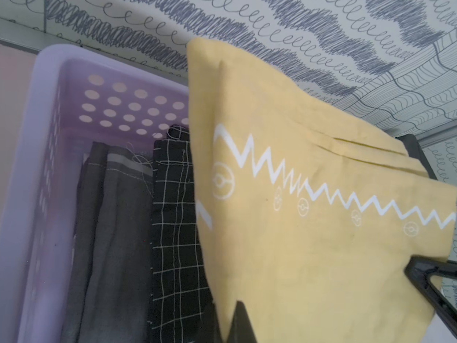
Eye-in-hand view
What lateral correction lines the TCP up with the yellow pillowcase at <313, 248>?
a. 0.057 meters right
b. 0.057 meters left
a
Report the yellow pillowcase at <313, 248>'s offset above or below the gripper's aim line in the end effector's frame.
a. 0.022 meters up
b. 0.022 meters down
b
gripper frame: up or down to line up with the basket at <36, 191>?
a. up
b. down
a
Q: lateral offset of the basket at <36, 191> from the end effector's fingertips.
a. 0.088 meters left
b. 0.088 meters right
a
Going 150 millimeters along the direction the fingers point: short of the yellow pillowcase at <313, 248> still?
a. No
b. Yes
a
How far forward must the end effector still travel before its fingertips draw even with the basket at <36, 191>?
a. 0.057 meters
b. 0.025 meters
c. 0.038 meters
c
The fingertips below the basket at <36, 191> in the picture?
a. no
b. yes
b
